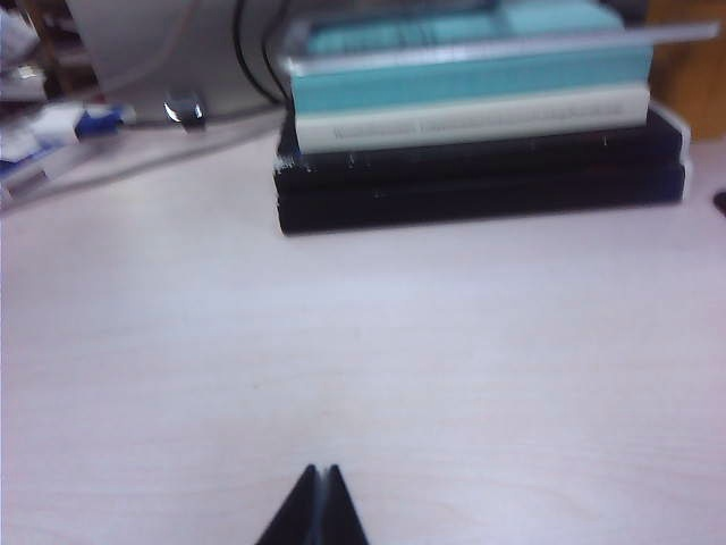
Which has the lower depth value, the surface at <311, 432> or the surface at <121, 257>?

I'd say the surface at <311, 432>.

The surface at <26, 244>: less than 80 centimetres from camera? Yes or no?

Yes

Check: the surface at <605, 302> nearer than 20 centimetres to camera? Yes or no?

No

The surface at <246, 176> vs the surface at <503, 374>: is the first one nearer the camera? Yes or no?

No

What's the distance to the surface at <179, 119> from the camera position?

It's about 53.8 centimetres away.

